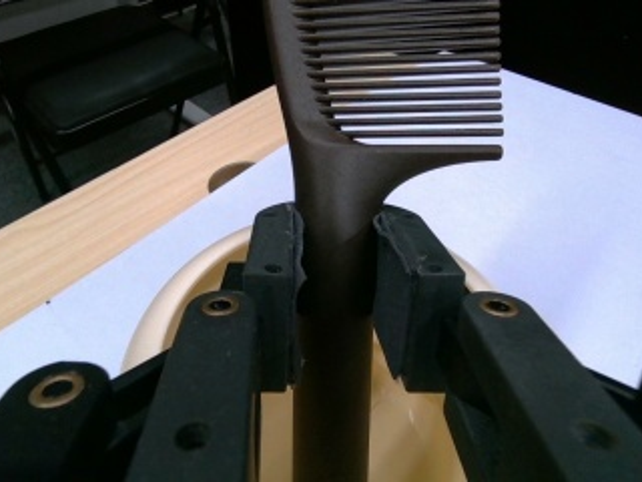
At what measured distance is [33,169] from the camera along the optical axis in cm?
103.4

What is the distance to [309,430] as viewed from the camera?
4.19 inches

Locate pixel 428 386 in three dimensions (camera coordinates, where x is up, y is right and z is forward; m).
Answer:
(-0.029, 0.021, 0.086)

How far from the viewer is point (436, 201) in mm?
278

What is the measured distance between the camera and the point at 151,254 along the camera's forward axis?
0.242 m

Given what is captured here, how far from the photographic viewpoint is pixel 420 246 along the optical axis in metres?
0.090

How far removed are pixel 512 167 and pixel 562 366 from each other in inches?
10.66

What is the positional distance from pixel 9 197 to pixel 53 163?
1.912 feet

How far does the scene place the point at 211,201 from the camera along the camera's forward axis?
0.273m

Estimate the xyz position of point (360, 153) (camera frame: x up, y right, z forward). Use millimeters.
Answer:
(19, 8, 96)

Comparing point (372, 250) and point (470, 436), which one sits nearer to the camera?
point (470, 436)

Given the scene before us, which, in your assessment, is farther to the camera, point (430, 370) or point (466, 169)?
point (466, 169)

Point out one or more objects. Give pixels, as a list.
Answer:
- cream holder [181,302]

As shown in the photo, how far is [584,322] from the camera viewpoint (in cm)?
22.2

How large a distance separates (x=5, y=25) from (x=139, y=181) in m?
1.053

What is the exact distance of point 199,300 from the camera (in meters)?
0.075

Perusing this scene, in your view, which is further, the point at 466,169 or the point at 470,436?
the point at 466,169

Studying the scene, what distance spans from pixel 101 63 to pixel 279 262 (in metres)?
0.958
